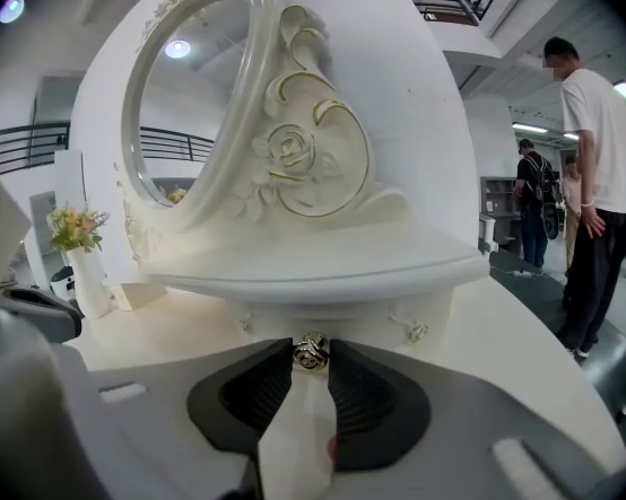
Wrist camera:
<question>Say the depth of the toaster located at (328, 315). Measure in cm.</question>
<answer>Not in this picture.</answer>
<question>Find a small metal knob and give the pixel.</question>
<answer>(311, 353)</answer>
